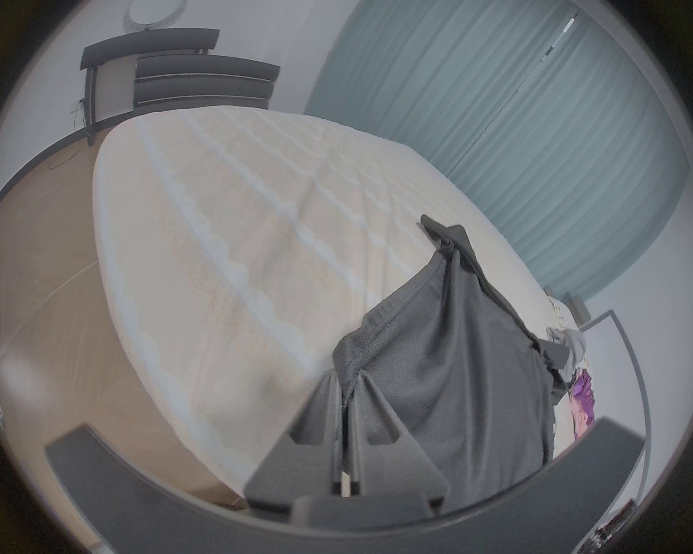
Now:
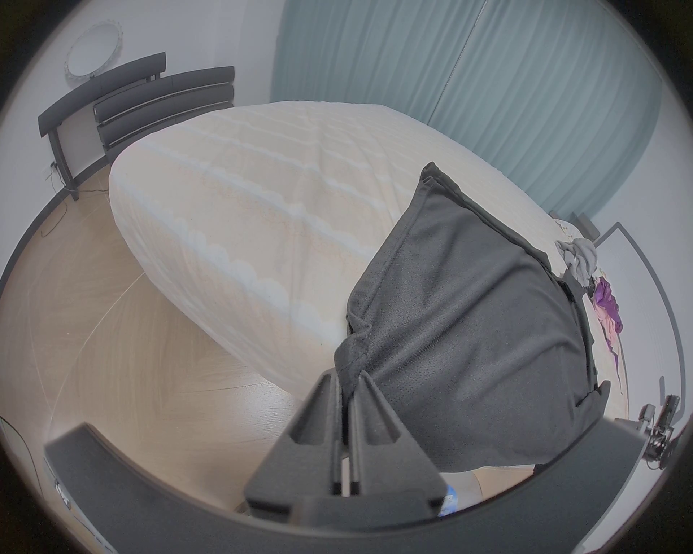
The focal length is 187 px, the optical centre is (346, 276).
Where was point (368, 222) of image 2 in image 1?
[329, 311]
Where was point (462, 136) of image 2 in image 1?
[477, 196]
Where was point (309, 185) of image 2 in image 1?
[270, 237]
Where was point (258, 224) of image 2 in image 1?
[178, 286]
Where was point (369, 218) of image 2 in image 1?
[333, 304]
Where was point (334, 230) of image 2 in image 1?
[274, 319]
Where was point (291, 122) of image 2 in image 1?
[298, 140]
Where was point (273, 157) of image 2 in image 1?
[248, 181]
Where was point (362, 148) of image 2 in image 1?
[366, 192]
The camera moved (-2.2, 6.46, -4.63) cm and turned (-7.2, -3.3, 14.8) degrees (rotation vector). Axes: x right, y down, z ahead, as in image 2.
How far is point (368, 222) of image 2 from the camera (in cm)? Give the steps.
Match in image 1: (329, 311)
Lens distortion: small
Without the rotation = (329, 311) rotated by (7.2, 3.3, -14.8) degrees = (346, 289)
Shift in y = 289 - 222 = 67 px
Pixels from centre = 289 - 276 = 13 px
Depth = (focal length * move down - pixels from centre * move ahead) / shift = (187 * 6.46 - 13 * (-4.63)) / 67 = (1208.02 - (-60.19)) / 67 = 1268.21 / 67 = 18.9 cm
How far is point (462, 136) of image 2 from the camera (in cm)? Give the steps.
Match in image 1: (477, 196)
Lens distortion: too large to triangulate
Depth by eye: about 108.9 cm
